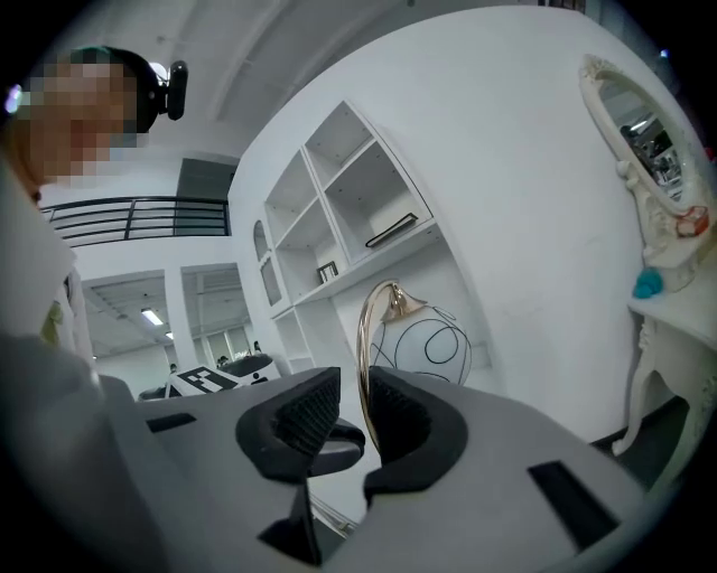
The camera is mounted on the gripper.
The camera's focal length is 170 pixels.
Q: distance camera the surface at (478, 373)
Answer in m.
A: 0.514 meters
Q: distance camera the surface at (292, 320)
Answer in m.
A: 0.971 meters
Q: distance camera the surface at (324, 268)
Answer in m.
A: 0.939 meters
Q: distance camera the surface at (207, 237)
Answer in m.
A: 1.891 meters
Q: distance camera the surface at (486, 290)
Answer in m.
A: 0.445 meters
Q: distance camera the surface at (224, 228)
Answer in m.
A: 2.321 meters
